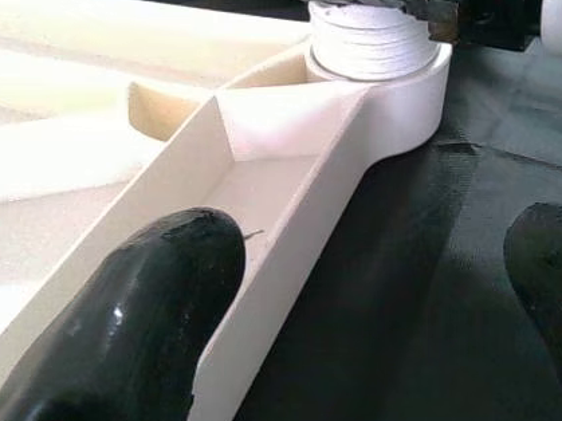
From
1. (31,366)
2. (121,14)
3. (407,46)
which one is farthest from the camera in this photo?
(121,14)

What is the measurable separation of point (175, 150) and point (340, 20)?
8.0cm

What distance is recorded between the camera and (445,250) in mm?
202

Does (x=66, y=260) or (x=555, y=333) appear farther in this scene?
(x=66, y=260)

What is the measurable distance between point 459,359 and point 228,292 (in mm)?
107

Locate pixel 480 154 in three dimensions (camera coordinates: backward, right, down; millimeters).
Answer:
(-235, 90, -25)

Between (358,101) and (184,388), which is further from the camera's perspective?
(358,101)

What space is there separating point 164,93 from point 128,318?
0.18m

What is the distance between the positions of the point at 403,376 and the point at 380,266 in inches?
1.78

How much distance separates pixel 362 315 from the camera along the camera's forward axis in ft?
0.62

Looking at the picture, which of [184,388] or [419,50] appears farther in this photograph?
[419,50]

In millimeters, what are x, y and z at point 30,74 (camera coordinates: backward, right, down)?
(-278, -125, -68)

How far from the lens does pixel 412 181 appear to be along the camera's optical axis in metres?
0.23

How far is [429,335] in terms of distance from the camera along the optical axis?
0.18 metres

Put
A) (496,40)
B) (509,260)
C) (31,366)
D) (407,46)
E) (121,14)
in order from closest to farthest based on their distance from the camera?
(31,366) → (509,260) → (496,40) → (407,46) → (121,14)

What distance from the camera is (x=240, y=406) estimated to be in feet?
0.57

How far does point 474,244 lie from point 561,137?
7.9cm

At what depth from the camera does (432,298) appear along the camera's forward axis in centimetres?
18.8

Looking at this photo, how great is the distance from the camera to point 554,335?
0.263ft

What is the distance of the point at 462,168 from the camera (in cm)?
23.2

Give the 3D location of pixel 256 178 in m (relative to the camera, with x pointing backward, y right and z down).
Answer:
(-0.235, -0.010, -0.014)

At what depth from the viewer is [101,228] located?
17.4cm
